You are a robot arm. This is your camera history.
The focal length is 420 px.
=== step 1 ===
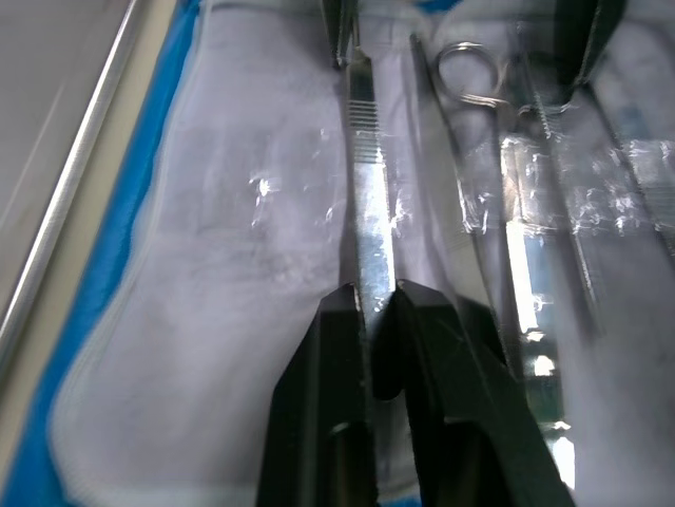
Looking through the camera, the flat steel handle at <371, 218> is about 11.1 cm away.
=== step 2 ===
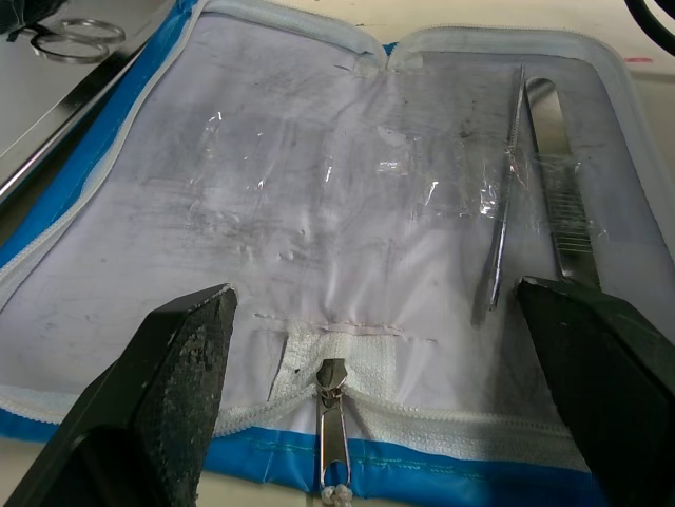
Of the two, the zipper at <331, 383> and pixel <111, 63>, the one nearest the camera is the zipper at <331, 383>.
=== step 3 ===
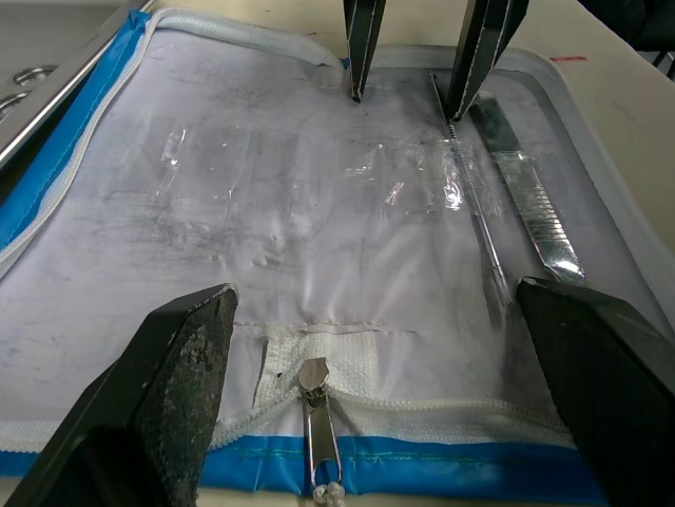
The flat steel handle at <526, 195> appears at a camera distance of 12.5 cm.
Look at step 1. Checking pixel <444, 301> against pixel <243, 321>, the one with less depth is pixel <444, 301>.
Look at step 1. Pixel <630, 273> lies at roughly 10.6 cm from the camera.
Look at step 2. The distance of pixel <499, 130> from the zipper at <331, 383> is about 9.9 cm.
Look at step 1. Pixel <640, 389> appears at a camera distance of 9.5 cm.
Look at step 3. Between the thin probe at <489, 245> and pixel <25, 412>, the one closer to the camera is pixel <25, 412>.
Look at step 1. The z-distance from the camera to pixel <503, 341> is 9.9 cm.
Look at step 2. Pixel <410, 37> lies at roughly 17.0 cm from the camera.
